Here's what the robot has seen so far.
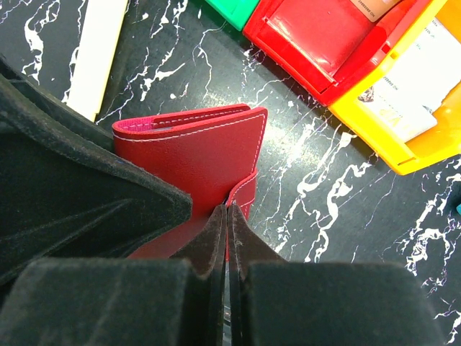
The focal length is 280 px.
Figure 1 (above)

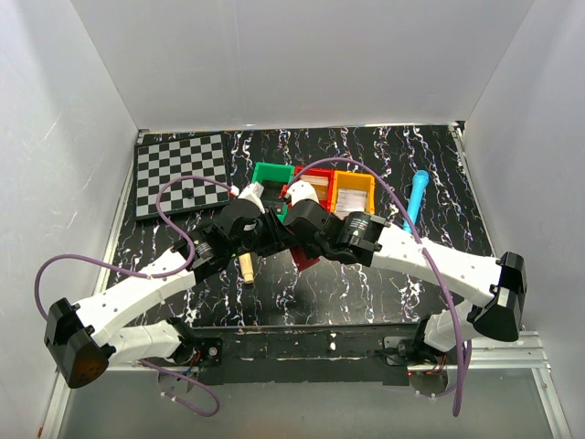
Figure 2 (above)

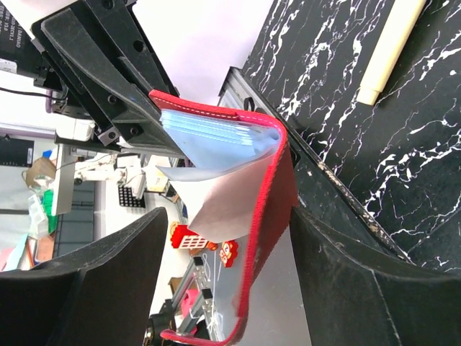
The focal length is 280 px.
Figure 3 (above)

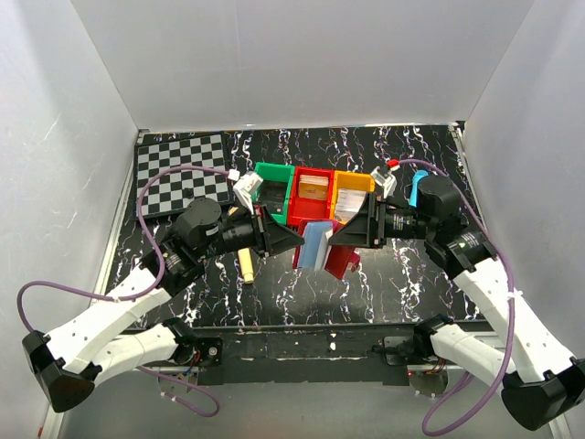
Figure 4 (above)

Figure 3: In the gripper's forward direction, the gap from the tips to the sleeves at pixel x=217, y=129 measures 23 millimetres.
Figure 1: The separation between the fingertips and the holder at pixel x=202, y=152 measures 41 millimetres.
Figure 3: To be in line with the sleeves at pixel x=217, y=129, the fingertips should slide 5 millimetres left.
